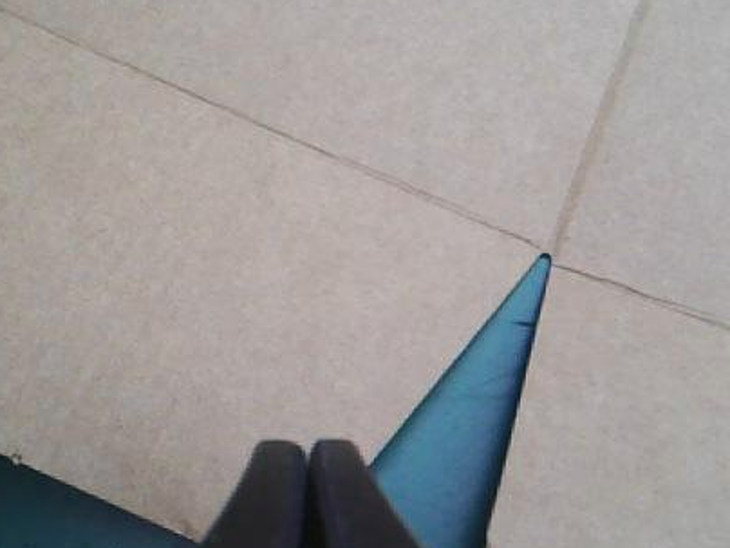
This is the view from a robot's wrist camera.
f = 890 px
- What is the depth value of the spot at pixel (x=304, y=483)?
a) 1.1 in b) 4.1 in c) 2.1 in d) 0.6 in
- b
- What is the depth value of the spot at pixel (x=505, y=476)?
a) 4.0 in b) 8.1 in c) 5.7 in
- b
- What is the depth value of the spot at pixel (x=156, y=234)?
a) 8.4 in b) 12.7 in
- a
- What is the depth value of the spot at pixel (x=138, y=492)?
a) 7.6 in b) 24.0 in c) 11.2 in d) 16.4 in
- a
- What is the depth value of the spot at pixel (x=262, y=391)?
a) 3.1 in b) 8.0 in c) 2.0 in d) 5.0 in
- b
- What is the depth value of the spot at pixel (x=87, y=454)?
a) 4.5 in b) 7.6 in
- b
